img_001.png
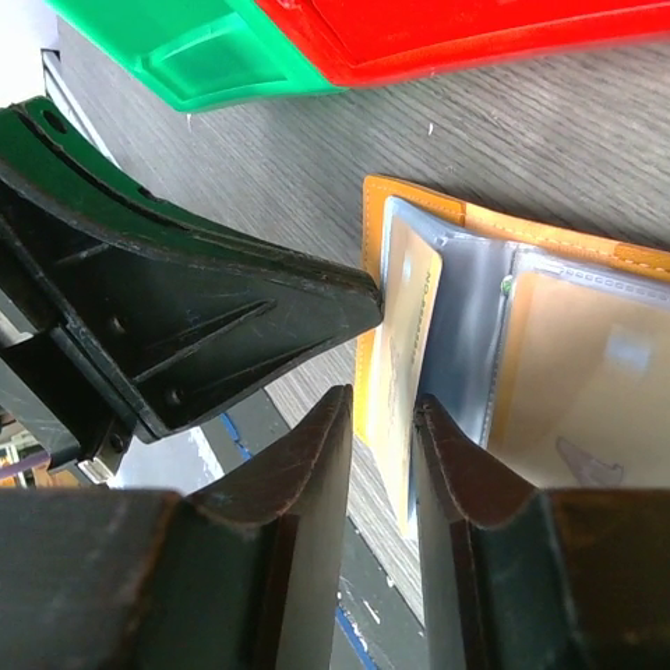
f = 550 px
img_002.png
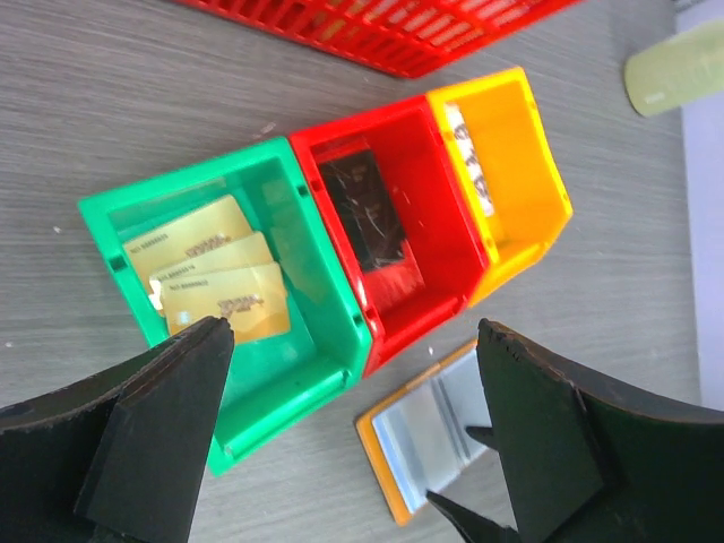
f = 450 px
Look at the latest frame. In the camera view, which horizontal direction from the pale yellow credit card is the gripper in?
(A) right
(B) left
A
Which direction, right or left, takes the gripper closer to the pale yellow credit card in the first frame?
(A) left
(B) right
B
